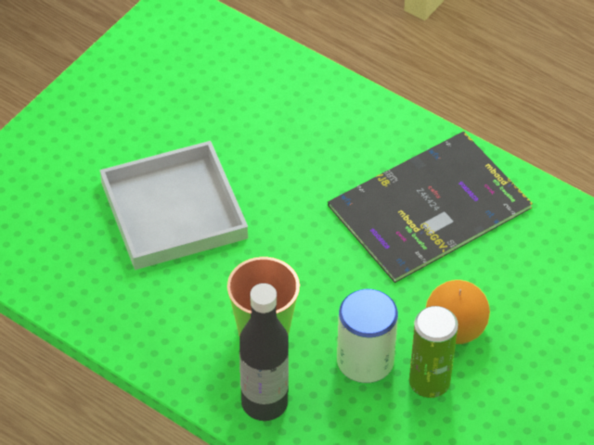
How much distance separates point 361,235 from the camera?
253.5 centimetres

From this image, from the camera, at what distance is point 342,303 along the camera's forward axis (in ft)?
7.69

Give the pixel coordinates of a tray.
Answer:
(174,205)

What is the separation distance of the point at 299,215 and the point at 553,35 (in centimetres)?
164.1

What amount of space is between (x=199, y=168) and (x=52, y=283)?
0.895 ft

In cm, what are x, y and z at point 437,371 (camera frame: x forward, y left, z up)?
(233.4, -17.5, -18.5)

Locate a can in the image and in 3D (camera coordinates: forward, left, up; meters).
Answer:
[432,351], at (2.300, -0.166, -0.158)

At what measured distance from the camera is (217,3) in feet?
9.25

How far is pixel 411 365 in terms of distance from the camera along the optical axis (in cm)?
236.0

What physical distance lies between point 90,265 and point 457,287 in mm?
494

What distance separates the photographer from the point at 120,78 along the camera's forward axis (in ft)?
8.93

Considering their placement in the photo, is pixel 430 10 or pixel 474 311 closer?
pixel 474 311

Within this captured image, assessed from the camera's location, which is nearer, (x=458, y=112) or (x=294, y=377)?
(x=294, y=377)

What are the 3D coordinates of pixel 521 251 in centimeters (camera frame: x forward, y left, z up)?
(253.2, -30.2, -3.9)

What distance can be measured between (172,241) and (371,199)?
279 mm

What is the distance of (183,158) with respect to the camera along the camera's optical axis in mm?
2616

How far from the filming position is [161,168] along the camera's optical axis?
261.4 centimetres

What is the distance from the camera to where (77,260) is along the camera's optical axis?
8.262ft

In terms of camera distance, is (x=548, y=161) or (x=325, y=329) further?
(x=548, y=161)
